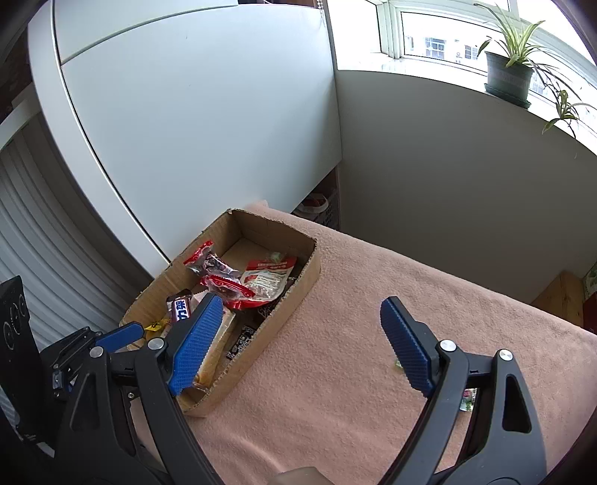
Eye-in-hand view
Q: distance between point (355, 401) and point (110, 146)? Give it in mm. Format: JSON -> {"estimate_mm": 416}
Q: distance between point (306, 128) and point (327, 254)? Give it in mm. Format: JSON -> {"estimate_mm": 364}
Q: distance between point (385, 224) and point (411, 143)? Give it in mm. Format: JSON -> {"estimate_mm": 346}
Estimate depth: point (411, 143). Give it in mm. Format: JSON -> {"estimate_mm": 566}
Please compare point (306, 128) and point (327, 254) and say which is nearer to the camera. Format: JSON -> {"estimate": "point (327, 254)"}
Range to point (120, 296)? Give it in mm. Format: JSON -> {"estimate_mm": 380}
